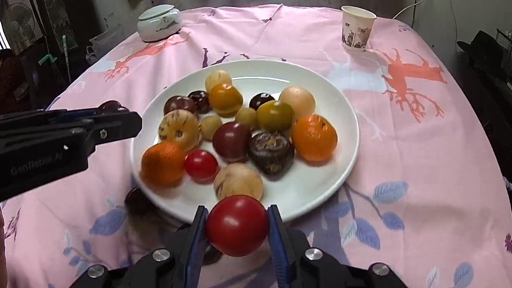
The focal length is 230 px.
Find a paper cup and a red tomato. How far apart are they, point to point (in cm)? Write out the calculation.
Paper cup: pixel (358, 21), depth: about 32.4 cm
Red tomato: pixel (238, 224), depth: about 10.6 cm
Gap in the image plane: about 36.1 cm
Depth gap = 32.4 - 10.6 = 21.8 cm
Distance = sqrt(gap in the image plane^2 + depth gap^2) = sqrt(36.1^2 + 21.8^2) = 42.2 cm
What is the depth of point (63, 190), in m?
0.252
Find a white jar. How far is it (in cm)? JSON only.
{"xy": [158, 23], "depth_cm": 51.7}
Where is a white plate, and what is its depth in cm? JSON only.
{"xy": [305, 186], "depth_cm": 20.6}
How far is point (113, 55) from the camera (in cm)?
53.9
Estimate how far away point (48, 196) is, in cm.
24.9
